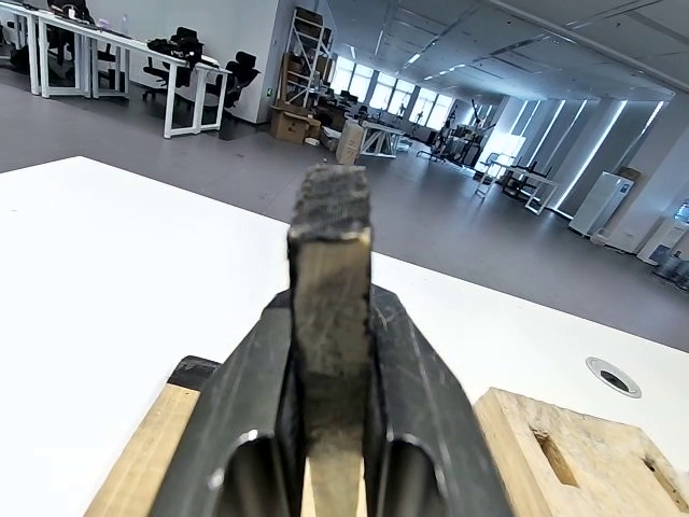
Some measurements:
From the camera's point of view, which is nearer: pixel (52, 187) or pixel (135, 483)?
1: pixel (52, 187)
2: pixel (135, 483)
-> 2
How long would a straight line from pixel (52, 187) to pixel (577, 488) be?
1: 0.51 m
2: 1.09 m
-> 1
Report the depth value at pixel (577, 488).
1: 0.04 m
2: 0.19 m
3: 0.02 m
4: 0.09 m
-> 2
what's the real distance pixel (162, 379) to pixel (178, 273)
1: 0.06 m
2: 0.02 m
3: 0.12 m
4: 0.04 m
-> 3
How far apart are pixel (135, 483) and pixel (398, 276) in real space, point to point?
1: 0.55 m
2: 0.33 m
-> 2
